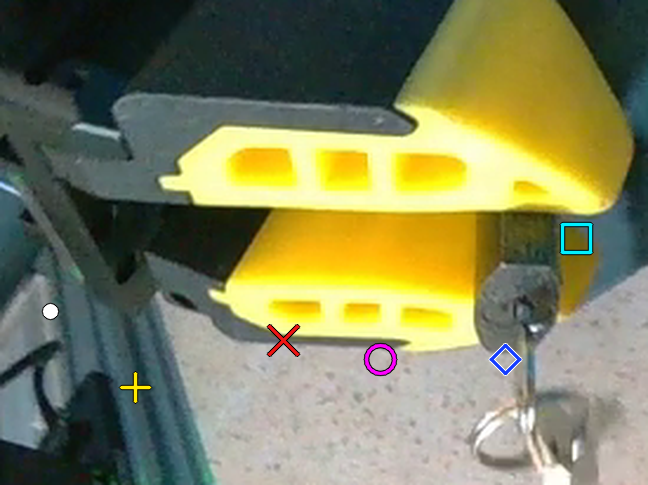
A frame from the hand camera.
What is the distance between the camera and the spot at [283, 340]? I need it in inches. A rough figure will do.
About 7 in
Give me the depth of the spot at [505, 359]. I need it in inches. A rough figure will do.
About 13 in
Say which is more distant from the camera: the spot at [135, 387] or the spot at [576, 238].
The spot at [135, 387]
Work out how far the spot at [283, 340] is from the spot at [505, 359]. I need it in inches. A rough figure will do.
About 6 in
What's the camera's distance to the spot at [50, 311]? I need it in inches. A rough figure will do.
About 27 in
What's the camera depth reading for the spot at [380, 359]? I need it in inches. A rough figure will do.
About 15 in
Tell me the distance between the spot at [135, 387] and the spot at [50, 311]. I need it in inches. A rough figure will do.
About 7 in
